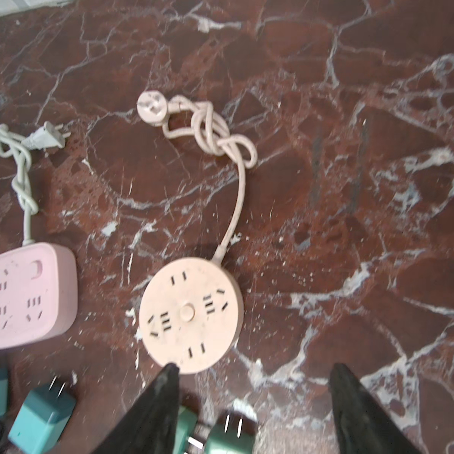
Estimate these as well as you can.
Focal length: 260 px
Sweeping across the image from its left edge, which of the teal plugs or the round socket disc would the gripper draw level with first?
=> The teal plugs
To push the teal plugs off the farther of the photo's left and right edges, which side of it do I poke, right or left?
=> Left
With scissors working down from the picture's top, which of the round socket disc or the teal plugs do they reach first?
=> The round socket disc
